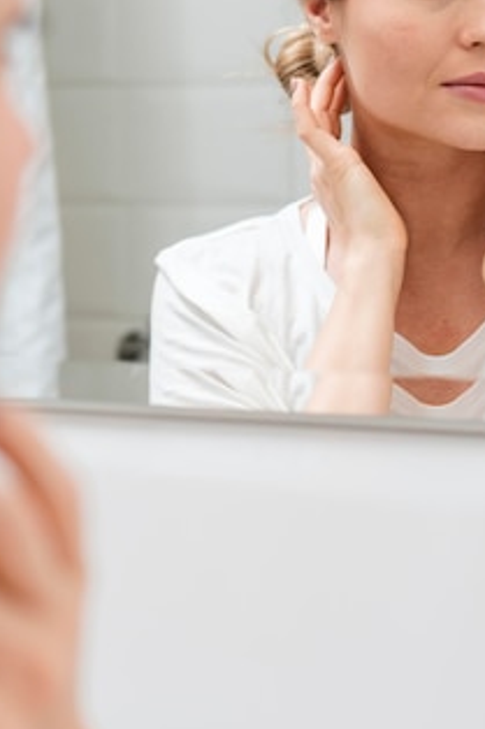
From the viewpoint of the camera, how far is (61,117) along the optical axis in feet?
3.03

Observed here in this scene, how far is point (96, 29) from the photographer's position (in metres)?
0.91

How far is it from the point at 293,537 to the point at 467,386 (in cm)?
12

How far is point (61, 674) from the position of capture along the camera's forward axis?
0.44 meters

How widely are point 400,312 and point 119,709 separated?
0.26 metres

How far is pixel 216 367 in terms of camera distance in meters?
0.92

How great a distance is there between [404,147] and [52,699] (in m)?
0.47

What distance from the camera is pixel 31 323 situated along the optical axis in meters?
0.96

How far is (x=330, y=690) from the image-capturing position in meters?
0.90

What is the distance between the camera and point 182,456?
94 cm

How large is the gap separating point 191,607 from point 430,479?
0.47ft

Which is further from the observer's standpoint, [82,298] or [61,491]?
[82,298]

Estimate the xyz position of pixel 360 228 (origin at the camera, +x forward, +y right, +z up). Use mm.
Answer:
(873, 57, 66)

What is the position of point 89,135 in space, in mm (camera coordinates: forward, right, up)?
(924, -79, 118)

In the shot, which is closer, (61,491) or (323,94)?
(61,491)

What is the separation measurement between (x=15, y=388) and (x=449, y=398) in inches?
9.7

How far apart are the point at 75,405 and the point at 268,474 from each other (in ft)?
0.39

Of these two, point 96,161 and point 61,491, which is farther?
point 96,161

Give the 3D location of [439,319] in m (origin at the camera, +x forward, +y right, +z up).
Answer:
(0.87, 0.10, 0.02)

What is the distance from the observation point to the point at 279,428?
0.91 meters

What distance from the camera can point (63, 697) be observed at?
45cm
